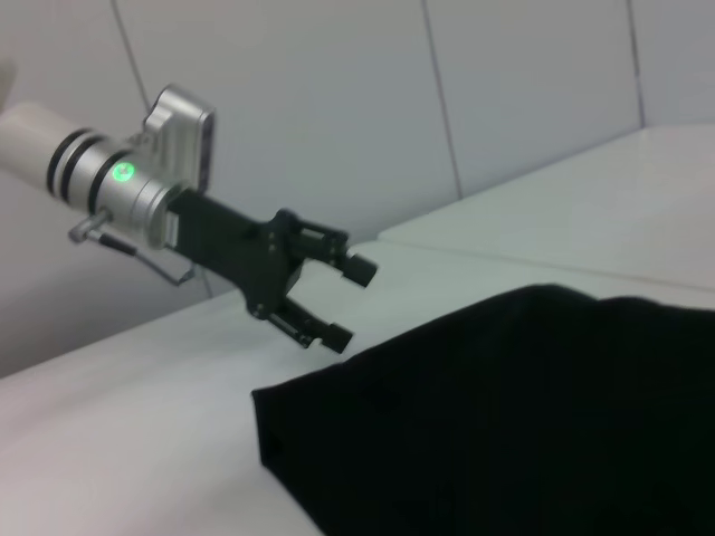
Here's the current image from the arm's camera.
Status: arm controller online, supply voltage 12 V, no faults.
Query: I want the one farther from the camera, the pale tiled wall seen at (336, 112) or the spot seen at (514, 424).
Result: the pale tiled wall
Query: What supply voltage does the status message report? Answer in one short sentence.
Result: The supply voltage is 12 V.
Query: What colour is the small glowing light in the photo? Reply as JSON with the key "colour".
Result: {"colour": "green"}
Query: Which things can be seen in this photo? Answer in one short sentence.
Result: A robot arm with a two-fingered gripper, a dark cloth, a white surface and a pale panelled wall are in view.
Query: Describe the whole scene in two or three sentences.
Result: A robot arm with a black two-fingered gripper reaches in from the left over a white surface. A large piece of black fabric lies in the lower right, and a pale wall with thin seams stands behind. The view is tilted and slightly blurry.
